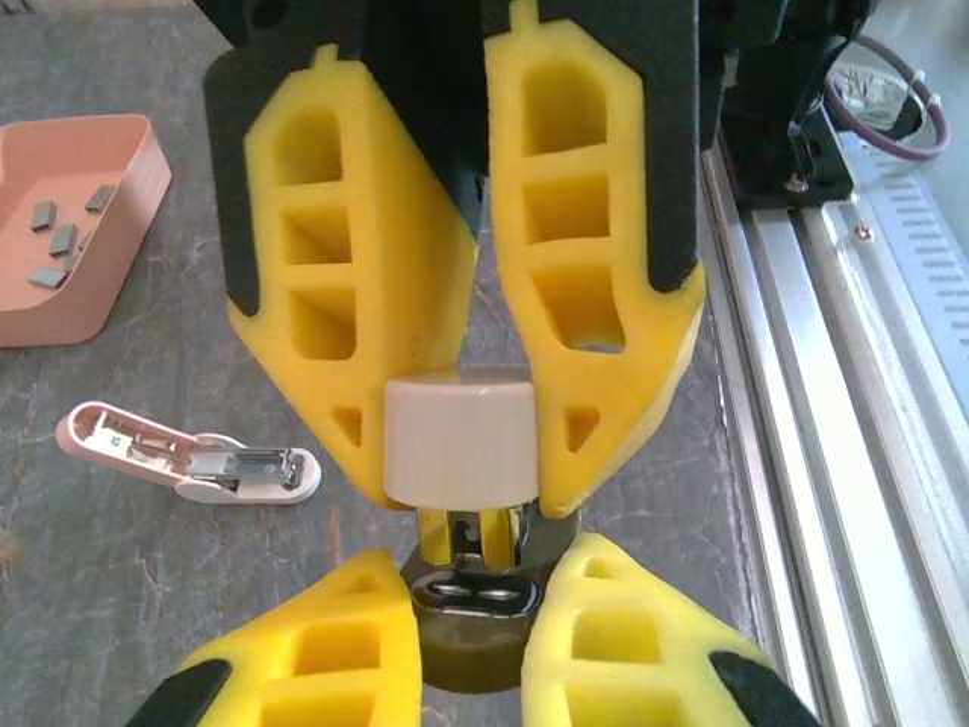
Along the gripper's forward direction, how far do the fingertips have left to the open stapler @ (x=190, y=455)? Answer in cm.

17.1 centimeters

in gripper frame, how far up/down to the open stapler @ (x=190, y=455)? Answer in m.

0.094 meters down

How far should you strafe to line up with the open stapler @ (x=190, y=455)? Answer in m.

0.145 meters left

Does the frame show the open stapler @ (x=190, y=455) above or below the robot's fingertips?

above

